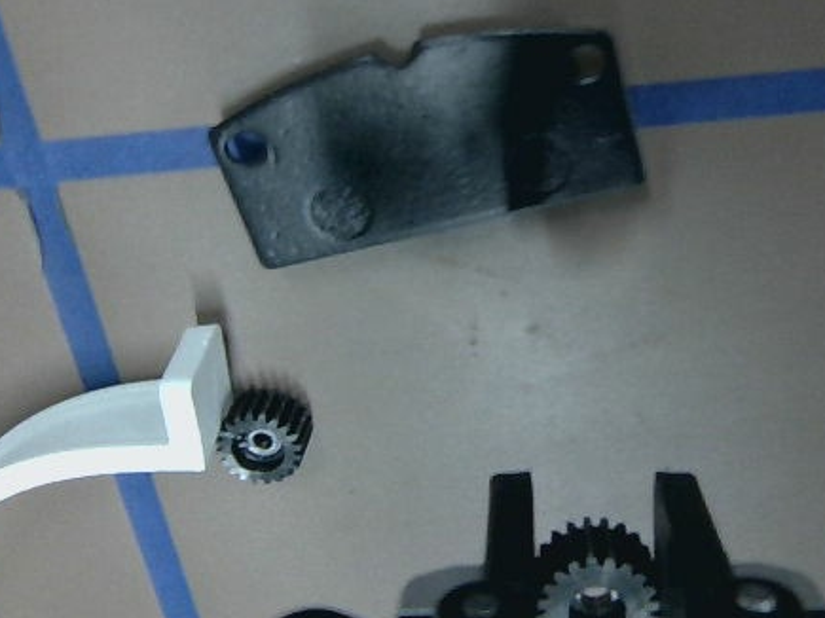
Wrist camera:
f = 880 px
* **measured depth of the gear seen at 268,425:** 21.2 centimetres
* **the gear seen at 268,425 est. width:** 2.1 centimetres
